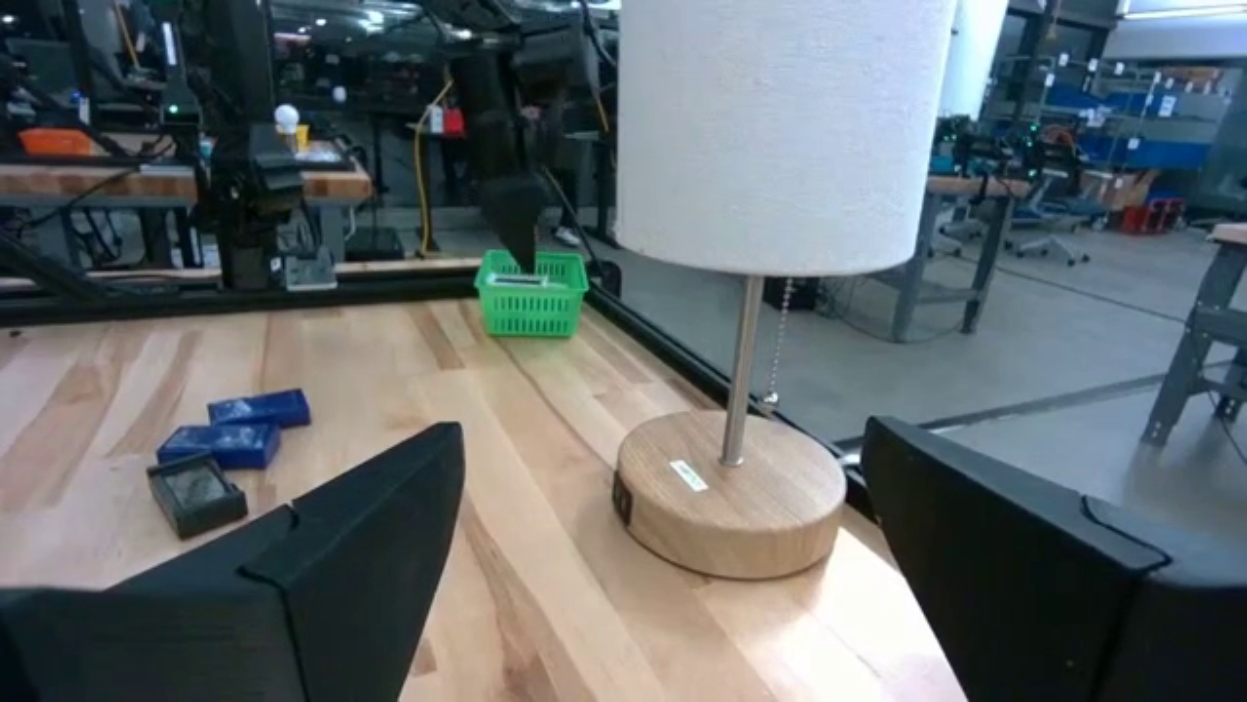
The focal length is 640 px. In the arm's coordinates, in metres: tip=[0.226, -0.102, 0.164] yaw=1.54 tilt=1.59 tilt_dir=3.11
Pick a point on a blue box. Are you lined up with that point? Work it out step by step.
Blue box: pixel (244, 445)
Spot straight below the gripper: below the picture
Offset right in the picture ≈ -0.240 m
Offset up in the picture ≈ 0.259 m
Picture right, in the arm's axes = (cos(yaw), sin(yaw)) = (cos(1.54), sin(1.54)) = (0.031, 1.000)
Picture up, in the arm's axes = (-sin(yaw), cos(yaw)) = (-1.000, 0.031)
Move = offset right × picture right + offset up × picture up = -0.240 × (0.031, 1.000) + 0.259 × (-1.000, 0.031) = (-0.266, -0.232) m
Goal = tip + move = (0.226, -0.102) + (-0.266, -0.232) = (-0.040, -0.334) m
Length of the move = √((-0.266)² + (-0.232)²) = 0.353 m
Lined up (within 0.02 m)? 0.353 ≥ 0.02, so no
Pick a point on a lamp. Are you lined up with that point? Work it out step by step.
Lamp: pixel (782, 90)
Spot straight below the gripper: below the picture
Offset right in the picture ≈ 0.052 m
Offset up in the picture ≈ 0.175 m
Picture right, in the arm's axes = (cos(yaw), sin(yaw)) = (cos(1.54), sin(1.54)) = (0.031, 1.000)
Picture up, in the arm's axes = (-sin(yaw), cos(yaw)) = (-1.000, 0.031)
Move = offset right × picture right + offset up × picture up = 0.052 × (0.031, 1.000) + 0.175 × (-1.000, 0.031) = (-0.173, 0.057) m
Goal = tip + move = (0.226, -0.102) + (-0.173, 0.057) = (0.053, -0.045) m
Length of the move = √((-0.173)² + 0.057²) = 0.182 m
Lined up (within 0.02 m)? 0.182 ≥ 0.02, so no
